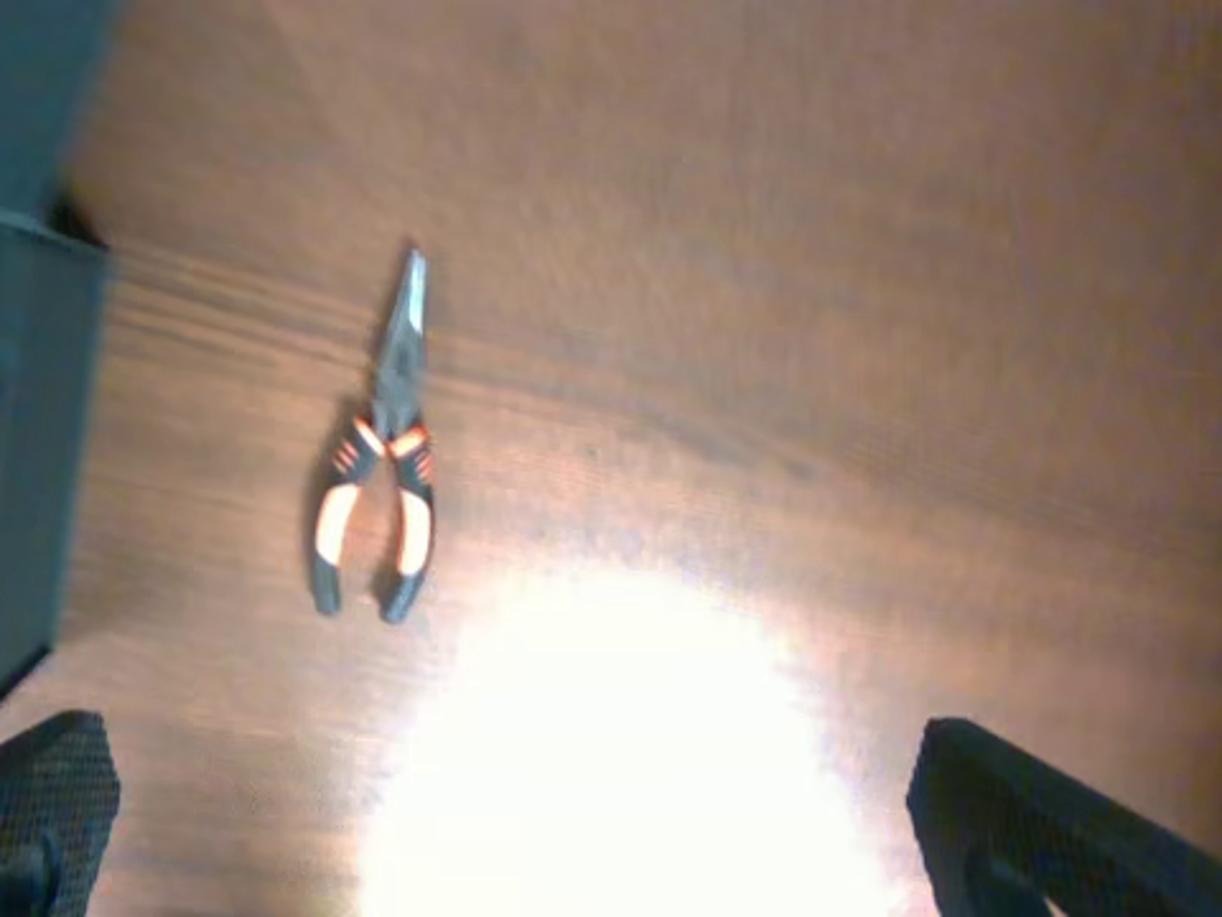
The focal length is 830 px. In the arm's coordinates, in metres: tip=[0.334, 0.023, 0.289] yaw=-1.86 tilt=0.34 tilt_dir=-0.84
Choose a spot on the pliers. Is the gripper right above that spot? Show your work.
Pliers: at (393, 431)
Going straight down, the gripper lands at: (401, 444)
Gap right in the picture ≈ -0.004 m
Gap up in the picture ≈ 0.005 m
Picture right, in the arm's axes = (cos(yaw), sin(yaw)) = (cos(-1.86), sin(-1.86)) = (-0.285, -0.958)
Picture up, in the arm's axes = (-sin(yaw), cos(yaw)) = (0.958, -0.285)
Move = gap right × picture right + gap up × picture up = -0.004 × (-0.285, -0.958) + 0.005 × (0.958, -0.285) = (0.006, 0.002) m
Goal = tip + move = (0.334, 0.023) + (0.006, 0.002) = (0.340, 0.025) m
Distance to move = √(0.006² + 0.002²) = 0.006 m
Lined up (within 0.02 m)? 0.006 < 0.02, so yes
